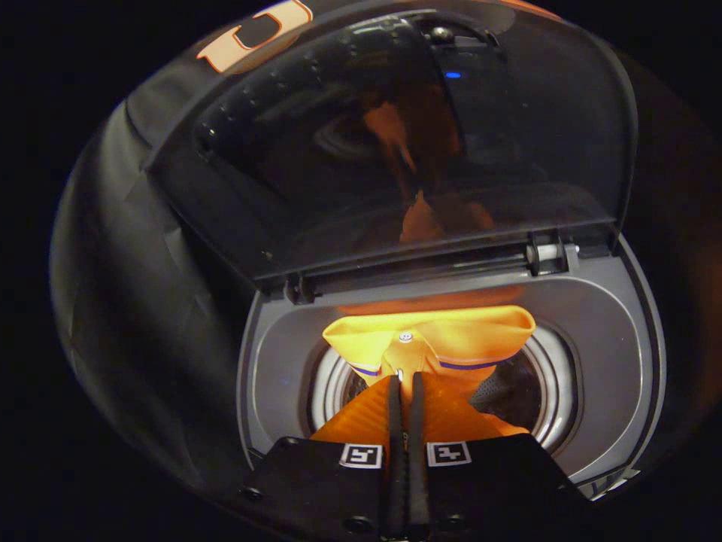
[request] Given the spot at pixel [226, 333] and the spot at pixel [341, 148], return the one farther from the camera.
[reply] spot at pixel [226, 333]
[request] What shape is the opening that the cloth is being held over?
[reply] Round
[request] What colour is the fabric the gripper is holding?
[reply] The fabric is yellow-orange.
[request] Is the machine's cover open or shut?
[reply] Open
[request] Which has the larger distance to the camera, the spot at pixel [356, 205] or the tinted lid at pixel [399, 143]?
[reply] spot at pixel [356, 205]
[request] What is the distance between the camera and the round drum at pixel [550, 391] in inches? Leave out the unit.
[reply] 5.6
